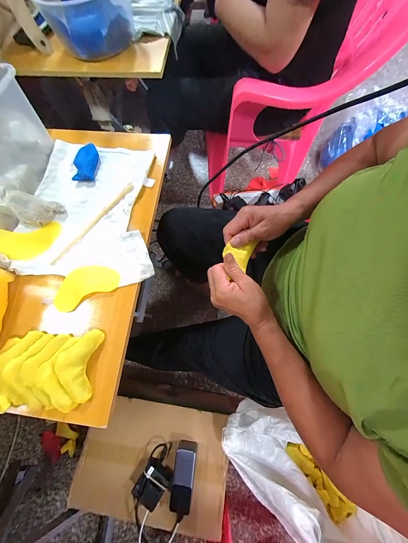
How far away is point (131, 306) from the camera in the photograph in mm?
368

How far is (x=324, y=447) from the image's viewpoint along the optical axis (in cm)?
24.2

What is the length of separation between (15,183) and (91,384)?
414 mm

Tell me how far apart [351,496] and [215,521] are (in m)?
0.481

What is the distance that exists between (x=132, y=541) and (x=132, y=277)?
0.906m

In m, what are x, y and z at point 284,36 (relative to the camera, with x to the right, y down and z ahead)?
(0.169, -0.497, 0.418)

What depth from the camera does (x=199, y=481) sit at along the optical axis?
52.6cm

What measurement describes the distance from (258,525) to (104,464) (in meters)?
0.544

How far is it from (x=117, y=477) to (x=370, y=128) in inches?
63.25

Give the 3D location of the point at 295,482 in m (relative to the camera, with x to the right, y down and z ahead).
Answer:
(0.226, 0.525, 0.492)

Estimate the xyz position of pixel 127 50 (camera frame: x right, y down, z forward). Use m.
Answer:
(-0.190, -0.548, 0.489)

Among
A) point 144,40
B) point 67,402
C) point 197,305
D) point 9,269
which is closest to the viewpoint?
point 67,402

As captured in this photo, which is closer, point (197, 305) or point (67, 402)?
point (67, 402)

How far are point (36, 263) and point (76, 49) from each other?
0.519m

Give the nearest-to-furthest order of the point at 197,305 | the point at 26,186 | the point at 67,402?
the point at 67,402 < the point at 26,186 < the point at 197,305

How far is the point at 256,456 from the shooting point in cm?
52.0

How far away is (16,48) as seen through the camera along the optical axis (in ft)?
1.652

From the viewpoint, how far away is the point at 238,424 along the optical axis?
498 mm

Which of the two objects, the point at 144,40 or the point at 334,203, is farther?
the point at 144,40

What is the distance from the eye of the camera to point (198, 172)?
1042mm

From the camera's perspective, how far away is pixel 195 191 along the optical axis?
98.9 centimetres

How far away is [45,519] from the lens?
65.2 cm

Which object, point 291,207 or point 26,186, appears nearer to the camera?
point 291,207
